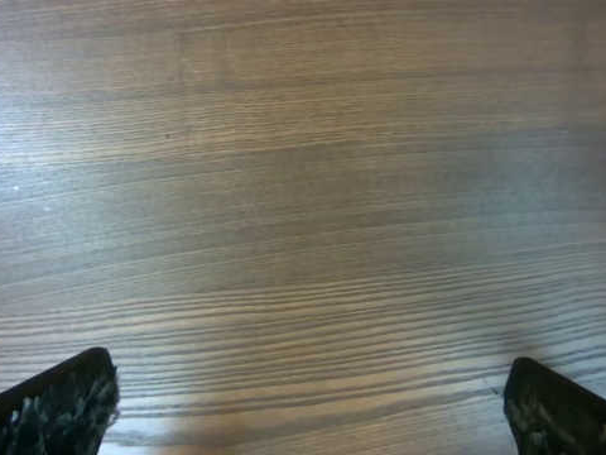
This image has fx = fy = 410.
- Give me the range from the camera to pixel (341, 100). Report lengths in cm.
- 36.5 cm.
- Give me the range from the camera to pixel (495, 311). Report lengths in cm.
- 40.1 cm.
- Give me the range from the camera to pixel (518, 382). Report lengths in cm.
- 8.9 cm.
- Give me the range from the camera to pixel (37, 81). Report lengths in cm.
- 33.6 cm.
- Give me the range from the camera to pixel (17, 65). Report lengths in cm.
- 33.3 cm.
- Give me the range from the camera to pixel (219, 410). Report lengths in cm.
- 37.8 cm.
